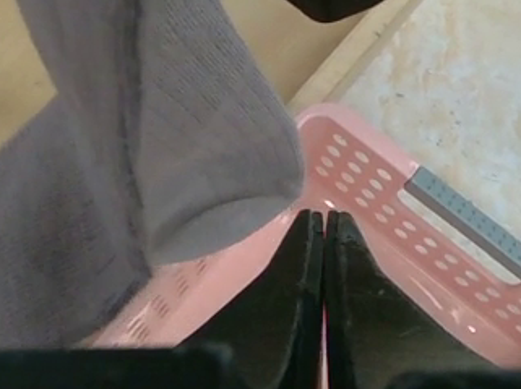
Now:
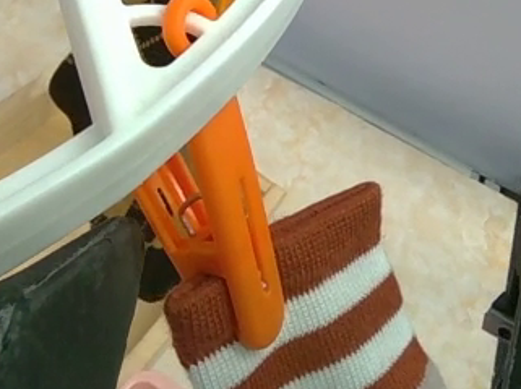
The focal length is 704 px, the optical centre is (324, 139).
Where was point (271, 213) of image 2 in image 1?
out of view
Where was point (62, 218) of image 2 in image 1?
moved
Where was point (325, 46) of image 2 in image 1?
out of view
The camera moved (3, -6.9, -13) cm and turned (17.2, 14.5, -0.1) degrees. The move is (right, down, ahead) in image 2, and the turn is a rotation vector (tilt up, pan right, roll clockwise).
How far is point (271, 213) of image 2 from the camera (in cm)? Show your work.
Same point in image 1: out of view, so can't triangulate
Depth ≈ 69.2 cm
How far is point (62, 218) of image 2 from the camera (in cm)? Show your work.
Same point in image 1: it moved, so can't triangulate
Depth ≈ 10.7 cm
